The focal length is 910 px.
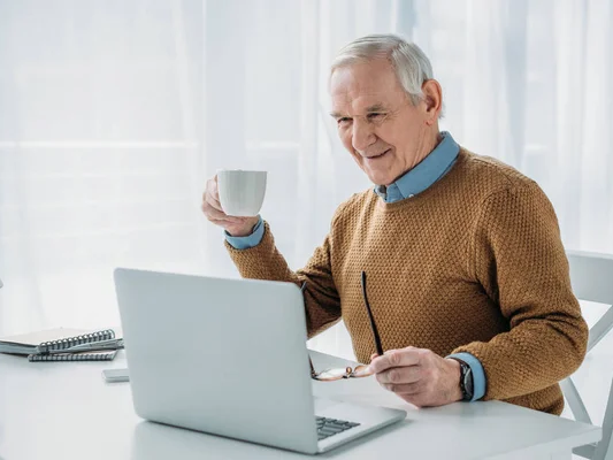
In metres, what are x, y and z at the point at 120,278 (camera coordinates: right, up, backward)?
(-0.23, -0.06, -1.15)

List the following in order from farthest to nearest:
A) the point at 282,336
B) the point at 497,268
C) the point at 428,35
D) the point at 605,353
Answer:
the point at 605,353
the point at 428,35
the point at 497,268
the point at 282,336

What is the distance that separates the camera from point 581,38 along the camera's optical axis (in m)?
3.76

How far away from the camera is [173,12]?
9.30 ft

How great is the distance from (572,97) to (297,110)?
1339 mm

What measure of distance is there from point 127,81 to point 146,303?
1768 mm

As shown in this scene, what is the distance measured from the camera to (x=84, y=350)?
1578 millimetres

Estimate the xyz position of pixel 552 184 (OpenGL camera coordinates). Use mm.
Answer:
(1038, 192, -3814)

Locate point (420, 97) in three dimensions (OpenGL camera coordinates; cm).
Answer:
(20, 23, -160)

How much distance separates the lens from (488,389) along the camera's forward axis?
1.26m

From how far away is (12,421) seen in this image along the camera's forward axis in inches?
47.2

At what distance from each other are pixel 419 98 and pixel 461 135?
2.02m

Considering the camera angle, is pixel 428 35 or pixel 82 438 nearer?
pixel 82 438

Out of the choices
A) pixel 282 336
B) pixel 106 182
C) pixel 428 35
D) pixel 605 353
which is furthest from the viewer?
pixel 605 353

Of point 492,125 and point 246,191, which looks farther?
point 492,125

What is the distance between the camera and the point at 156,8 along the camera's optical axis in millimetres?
2801

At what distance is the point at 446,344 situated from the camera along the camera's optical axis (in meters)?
1.51

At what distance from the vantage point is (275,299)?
3.28ft

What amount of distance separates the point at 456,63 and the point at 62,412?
8.54 ft

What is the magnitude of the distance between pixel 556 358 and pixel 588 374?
2.61m

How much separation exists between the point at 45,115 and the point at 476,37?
172 centimetres

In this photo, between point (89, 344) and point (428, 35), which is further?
point (428, 35)

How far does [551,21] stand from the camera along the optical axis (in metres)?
3.71
